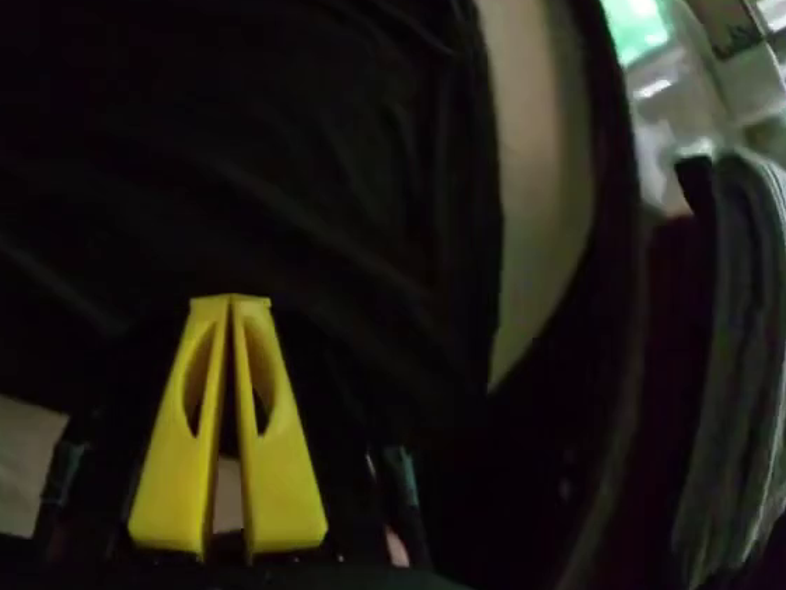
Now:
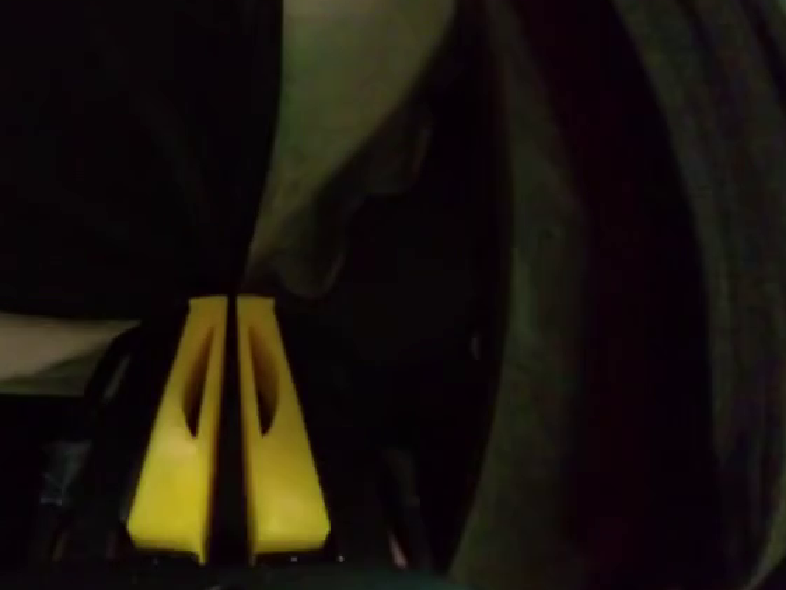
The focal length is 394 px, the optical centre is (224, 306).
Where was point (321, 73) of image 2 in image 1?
[522, 281]
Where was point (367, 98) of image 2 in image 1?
[542, 310]
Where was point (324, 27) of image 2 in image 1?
[527, 234]
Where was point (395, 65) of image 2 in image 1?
[559, 282]
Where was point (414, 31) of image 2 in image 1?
[571, 252]
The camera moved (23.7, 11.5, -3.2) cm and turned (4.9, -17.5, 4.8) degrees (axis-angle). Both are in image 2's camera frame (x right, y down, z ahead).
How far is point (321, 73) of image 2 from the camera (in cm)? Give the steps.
Same point in image 1: (522, 281)
Lens distortion: too large to triangulate
Depth by eye ≈ 20.7 cm
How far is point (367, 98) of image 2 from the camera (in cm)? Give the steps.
Same point in image 1: (542, 310)
Lens distortion: too large to triangulate
Depth by eye ≈ 19.9 cm
